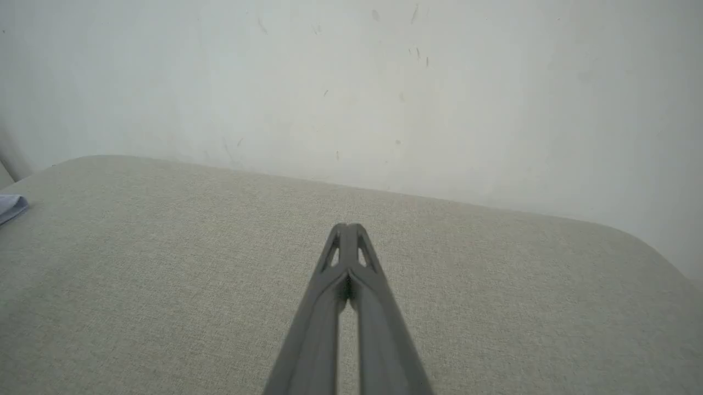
Please report the distance between the lens and the spot at <575, 112>.
Options: 0.459 metres | 0.993 metres | 4.649 metres | 2.149 metres
0.459 metres
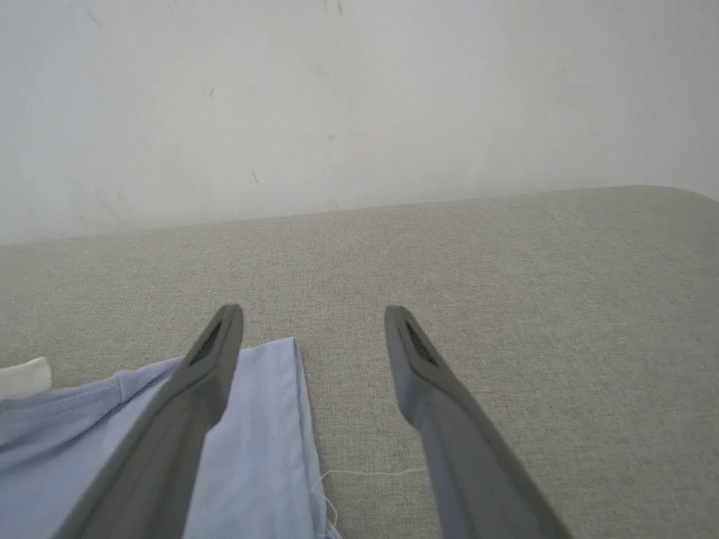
Please report the distance between the lens and the spot at <576, 59>.
Options: 0.476 metres | 0.315 metres
0.476 metres
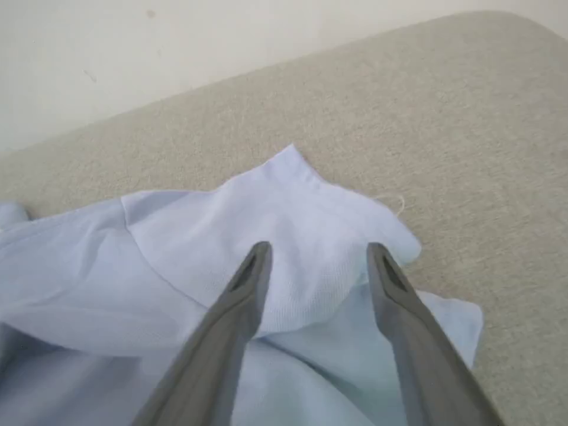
Please report the distance between the lens and the spot at <350, 107>.
Options: 0.116 metres | 0.054 metres | 0.252 metres
0.252 metres
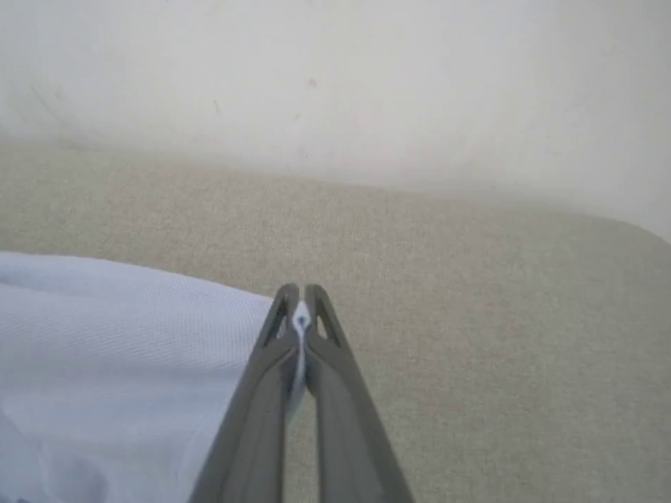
Please report the distance between the lens and the spot at <525, 163>.
Options: 0.891 metres | 1.601 metres | 2.878 metres | 0.496 metres
0.496 metres
